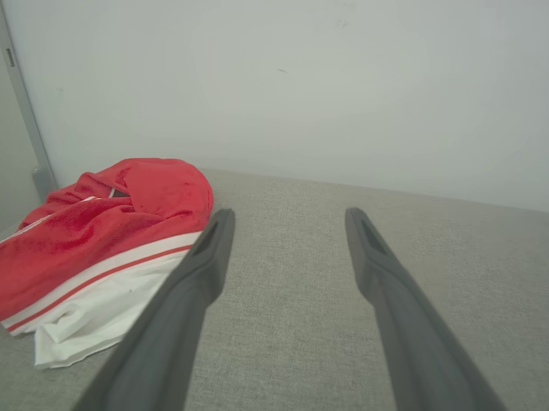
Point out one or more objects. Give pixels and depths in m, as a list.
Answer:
- garment (91, 252): 0.246 m

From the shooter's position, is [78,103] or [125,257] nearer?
[125,257]

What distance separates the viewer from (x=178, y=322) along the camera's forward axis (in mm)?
68

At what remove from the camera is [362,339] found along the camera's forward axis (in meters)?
0.223

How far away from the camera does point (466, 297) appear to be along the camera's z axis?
257 mm

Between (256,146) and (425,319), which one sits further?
(256,146)

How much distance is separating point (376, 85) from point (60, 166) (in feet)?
2.717

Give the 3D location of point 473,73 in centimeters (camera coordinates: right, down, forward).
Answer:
(38.8, -25.9, 49.7)

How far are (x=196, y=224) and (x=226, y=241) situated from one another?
0.193m

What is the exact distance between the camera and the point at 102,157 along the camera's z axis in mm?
746

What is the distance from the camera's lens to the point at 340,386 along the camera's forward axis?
0.645ft

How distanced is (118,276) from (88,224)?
58 mm

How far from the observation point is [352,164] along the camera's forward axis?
0.630 metres

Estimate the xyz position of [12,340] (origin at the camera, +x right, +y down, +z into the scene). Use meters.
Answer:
(-0.200, 0.103, 0.223)

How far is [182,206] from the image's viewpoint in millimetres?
286

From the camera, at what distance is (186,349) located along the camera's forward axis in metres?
0.069

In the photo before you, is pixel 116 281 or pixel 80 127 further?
pixel 80 127

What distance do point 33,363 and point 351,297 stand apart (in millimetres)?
250
